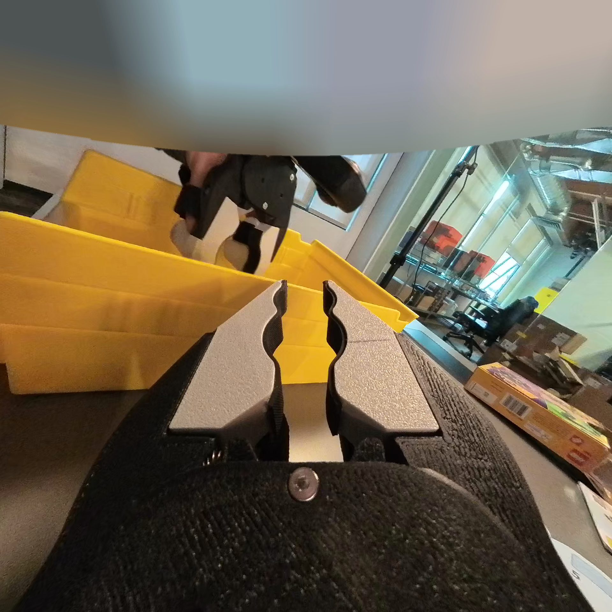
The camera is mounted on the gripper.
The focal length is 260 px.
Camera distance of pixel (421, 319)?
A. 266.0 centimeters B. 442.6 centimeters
B
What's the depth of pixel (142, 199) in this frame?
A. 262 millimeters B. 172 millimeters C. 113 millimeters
A
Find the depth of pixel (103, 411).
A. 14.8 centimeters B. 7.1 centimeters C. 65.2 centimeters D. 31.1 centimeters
A
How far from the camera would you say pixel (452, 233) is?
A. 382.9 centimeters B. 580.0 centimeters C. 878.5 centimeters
A
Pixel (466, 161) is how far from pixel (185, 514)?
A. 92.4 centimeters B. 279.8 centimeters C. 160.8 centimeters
A
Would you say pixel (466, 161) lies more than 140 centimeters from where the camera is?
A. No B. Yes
A
